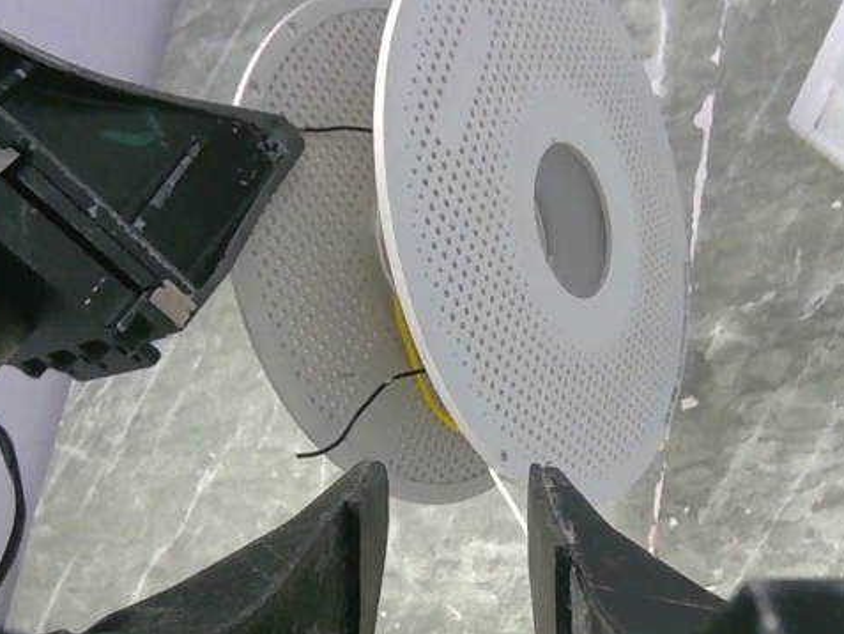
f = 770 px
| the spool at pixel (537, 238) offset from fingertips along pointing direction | 4.4 inches |
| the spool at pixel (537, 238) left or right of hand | Right |
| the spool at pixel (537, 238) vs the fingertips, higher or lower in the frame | Higher |
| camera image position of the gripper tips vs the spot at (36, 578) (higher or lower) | Higher |
